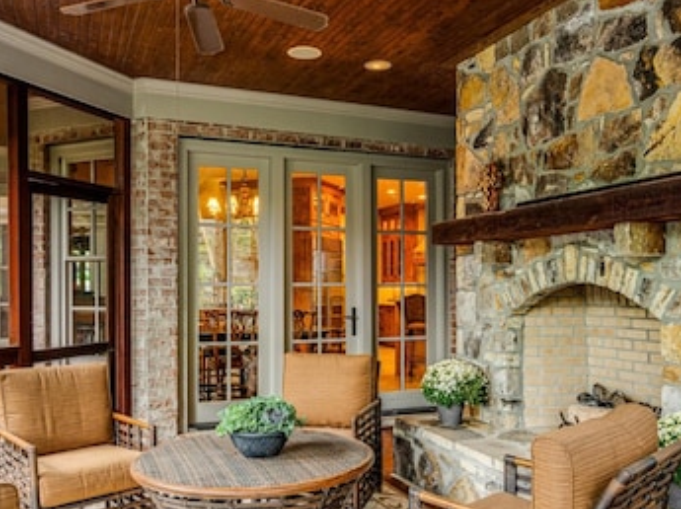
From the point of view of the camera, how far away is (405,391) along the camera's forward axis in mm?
6174

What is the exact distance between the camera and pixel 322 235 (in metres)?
5.99

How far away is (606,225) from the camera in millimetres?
3081

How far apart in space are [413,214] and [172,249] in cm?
229

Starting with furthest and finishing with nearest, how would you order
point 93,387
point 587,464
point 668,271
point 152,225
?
point 152,225 → point 93,387 → point 668,271 → point 587,464

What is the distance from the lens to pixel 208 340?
5552mm

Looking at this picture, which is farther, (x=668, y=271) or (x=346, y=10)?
(x=346, y=10)

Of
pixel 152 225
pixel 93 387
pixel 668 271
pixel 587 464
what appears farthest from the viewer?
pixel 152 225

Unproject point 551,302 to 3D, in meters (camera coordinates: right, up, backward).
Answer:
(1.27, -0.30, -4.15)

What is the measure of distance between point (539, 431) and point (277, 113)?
3.31m

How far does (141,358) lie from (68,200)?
1313mm

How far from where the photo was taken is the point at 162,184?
5.32 metres

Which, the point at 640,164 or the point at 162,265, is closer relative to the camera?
the point at 640,164

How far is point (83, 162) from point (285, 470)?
11.8ft

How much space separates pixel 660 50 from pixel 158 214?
360cm

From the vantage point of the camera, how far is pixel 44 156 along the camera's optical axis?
5.36 meters

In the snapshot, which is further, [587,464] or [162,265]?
[162,265]

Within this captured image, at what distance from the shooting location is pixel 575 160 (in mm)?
3618

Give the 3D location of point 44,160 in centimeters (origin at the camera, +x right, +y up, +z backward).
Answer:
(-232, 72, -536)

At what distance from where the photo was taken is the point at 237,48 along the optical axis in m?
4.58

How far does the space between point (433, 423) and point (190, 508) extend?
7.18 ft

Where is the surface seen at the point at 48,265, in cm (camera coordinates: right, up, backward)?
(-223, -9, -518)

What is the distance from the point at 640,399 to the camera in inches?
150
